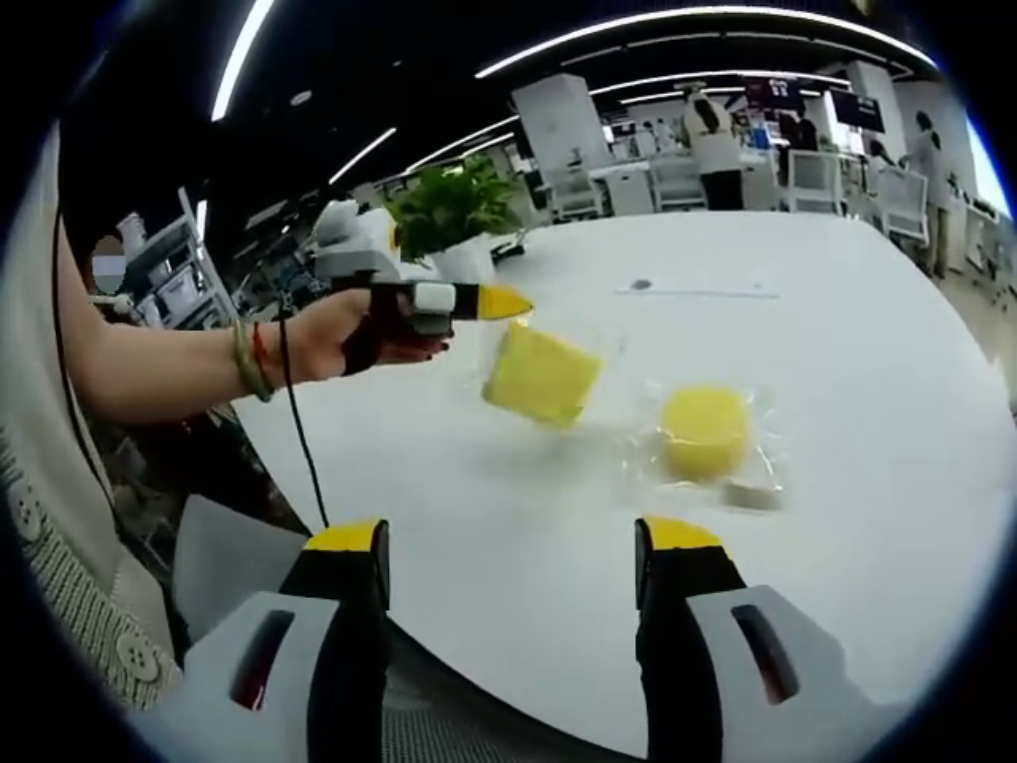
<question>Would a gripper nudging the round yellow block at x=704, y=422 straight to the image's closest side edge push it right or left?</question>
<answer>Right</answer>
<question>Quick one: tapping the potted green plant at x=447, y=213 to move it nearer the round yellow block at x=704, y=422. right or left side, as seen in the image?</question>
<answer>Left</answer>
